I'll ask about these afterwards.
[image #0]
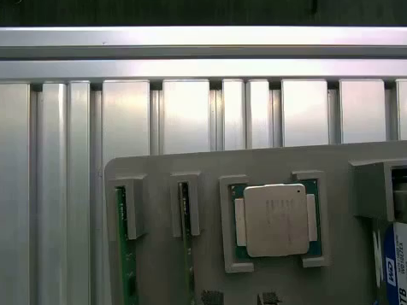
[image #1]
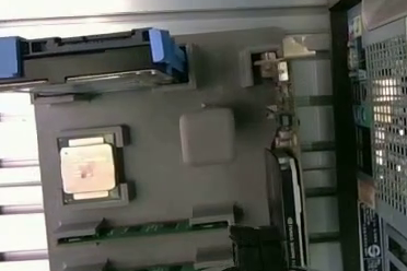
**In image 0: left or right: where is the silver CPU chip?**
Right.

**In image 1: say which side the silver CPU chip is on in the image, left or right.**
Left.

